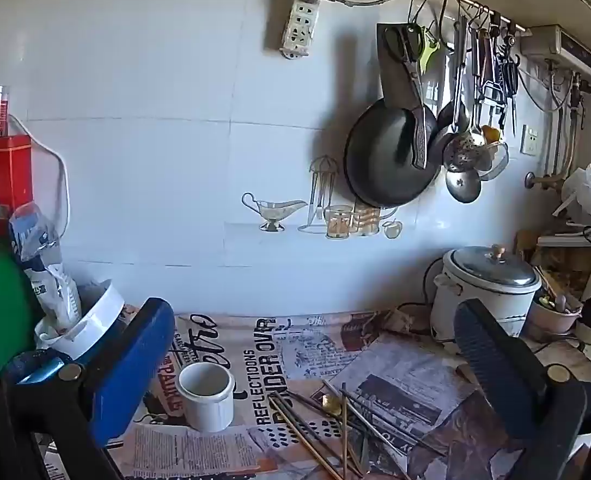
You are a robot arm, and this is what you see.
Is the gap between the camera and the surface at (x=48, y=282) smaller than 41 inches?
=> Yes
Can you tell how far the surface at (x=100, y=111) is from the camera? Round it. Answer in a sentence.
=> The scene depth at the surface at (x=100, y=111) is 20 inches.
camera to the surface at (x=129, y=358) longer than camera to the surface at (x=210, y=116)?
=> No
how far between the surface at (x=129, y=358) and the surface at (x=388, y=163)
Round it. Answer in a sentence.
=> The estimated distance from the surface at (x=388, y=163) to the surface at (x=129, y=358) is 24 inches.
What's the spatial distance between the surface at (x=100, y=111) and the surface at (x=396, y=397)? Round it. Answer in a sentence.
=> As the crow flies, the surface at (x=100, y=111) to the surface at (x=396, y=397) is 31 inches.
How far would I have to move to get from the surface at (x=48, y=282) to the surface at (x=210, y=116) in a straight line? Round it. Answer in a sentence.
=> The direct distance between the surface at (x=48, y=282) and the surface at (x=210, y=116) works out to 16 inches.
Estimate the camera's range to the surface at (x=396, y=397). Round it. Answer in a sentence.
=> In this image, the depth of the surface at (x=396, y=397) is roughly 23 inches.
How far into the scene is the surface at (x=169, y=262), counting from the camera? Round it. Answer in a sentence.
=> Along the camera's viewing axis, the surface at (x=169, y=262) is 26 inches out.
